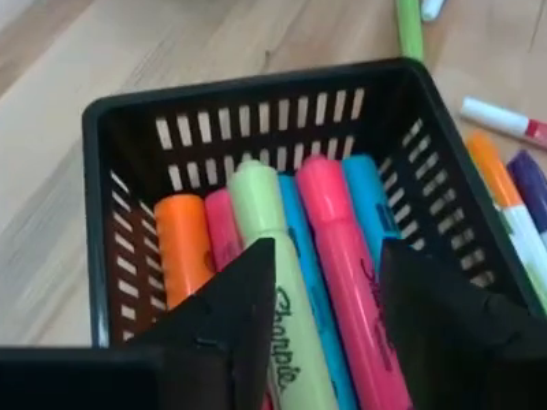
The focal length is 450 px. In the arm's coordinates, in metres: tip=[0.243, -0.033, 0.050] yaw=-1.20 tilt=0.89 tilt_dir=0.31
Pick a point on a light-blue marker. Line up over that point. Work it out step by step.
Light-blue marker: at (294, 213)
Spot straight below the gripper: (315, 300)
Error right in the image ≈ -0.006 m
Error up in the image ≈ 0.030 m
Image right, in the arm's axes = (cos(yaw), sin(yaw)) = (cos(-1.20), sin(-1.20)) = (0.362, -0.932)
Image up, in the arm's axes = (-sin(yaw), cos(yaw)) = (0.932, 0.362)
Move = error right × image right + error up × image up = -0.006 × (0.362, -0.932) + 0.030 × (0.932, 0.362) = (0.026, 0.016) m
Goal = tip + move = (0.243, -0.033) + (0.026, 0.016) = (0.269, -0.017) m
Distance to move = √(0.026² + 0.016²) = 0.031 m
Lined up already (within 0.02 m)? 0.031 ≥ 0.02, so no
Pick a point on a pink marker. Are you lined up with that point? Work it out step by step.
Pink marker: at (346, 258)
Spot straight below the gripper: (315, 300)
Error right in the image ≈ 0.010 m
Error up in the image ≈ 0.012 m
Image right, in the arm's axes = (cos(yaw), sin(yaw)) = (cos(-1.20), sin(-1.20)) = (0.362, -0.932)
Image up, in the arm's axes = (-sin(yaw), cos(yaw)) = (0.932, 0.362)
Move = error right × image right + error up × image up = 0.010 × (0.362, -0.932) + 0.012 × (0.932, 0.362) = (0.015, -0.005) m
Goal = tip + move = (0.243, -0.033) + (0.015, -0.005) = (0.258, -0.038) m
Distance to move = √(0.015² + (-0.005)²) = 0.016 m
Lined up (within 0.02 m)? 0.016 < 0.02, so yes
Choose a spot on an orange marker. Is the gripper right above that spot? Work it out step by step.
Orange marker: at (179, 211)
Spot straight below the gripper: (315, 300)
Error right in the image ≈ -0.047 m
Error up in the image ≈ 0.032 m
Image right, in the arm's axes = (cos(yaw), sin(yaw)) = (cos(-1.20), sin(-1.20)) = (0.362, -0.932)
Image up, in the arm's axes = (-sin(yaw), cos(yaw)) = (0.932, 0.362)
Move = error right × image right + error up × image up = -0.047 × (0.362, -0.932) + 0.032 × (0.932, 0.362) = (0.013, 0.055) m
Goal = tip + move = (0.243, -0.033) + (0.013, 0.055) = (0.256, 0.022) m
Distance to move = √(0.013² + 0.055²) = 0.057 m
Lined up (within 0.02 m)? 0.057 ≥ 0.02, so no
